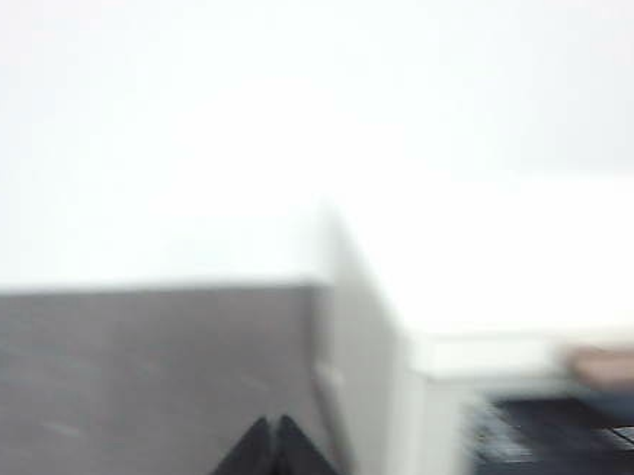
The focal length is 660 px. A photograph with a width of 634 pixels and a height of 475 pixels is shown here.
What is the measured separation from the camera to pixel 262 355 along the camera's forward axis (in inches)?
26.18

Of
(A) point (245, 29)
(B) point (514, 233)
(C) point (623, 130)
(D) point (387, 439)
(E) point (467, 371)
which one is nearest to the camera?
(E) point (467, 371)

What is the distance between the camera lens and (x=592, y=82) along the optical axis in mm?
767

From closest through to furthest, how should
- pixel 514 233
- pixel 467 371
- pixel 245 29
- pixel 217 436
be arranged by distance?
pixel 467 371 < pixel 514 233 < pixel 217 436 < pixel 245 29

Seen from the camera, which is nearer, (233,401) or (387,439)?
(387,439)

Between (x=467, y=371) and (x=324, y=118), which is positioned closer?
(x=467, y=371)

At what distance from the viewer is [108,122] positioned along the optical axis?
0.694 metres

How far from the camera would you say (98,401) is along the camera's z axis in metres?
0.584

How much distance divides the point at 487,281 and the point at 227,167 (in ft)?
1.368

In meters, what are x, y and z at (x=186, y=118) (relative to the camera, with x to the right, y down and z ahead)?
(-0.139, -0.127, 0.706)

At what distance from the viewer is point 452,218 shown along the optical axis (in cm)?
46.8

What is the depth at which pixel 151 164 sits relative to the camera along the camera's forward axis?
2.362 feet

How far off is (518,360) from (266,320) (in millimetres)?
409

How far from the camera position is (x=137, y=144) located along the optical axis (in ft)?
2.324

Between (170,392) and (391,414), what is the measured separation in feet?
0.974

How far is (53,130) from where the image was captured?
0.688m

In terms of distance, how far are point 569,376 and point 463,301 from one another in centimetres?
7.1

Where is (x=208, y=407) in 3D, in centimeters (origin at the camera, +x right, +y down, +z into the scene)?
(-9.8, 15.4, 58.5)

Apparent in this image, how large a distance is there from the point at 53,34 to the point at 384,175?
38.0 centimetres

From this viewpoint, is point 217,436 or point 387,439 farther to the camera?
point 217,436

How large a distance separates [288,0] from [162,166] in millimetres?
217

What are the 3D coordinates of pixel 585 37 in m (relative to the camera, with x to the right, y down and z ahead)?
(0.286, -0.214, 0.744)

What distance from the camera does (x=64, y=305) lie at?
2.416ft
